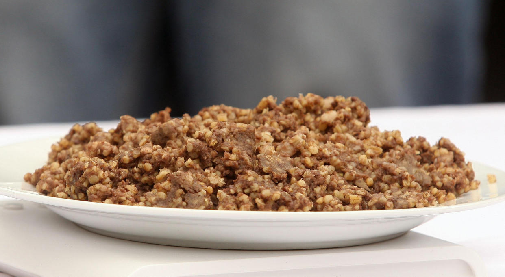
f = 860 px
Prompt: Actual length of the cooked haggis portion at x=254, y=161, please. Answer in centimetres. No need to be exact.
Response: 20 cm

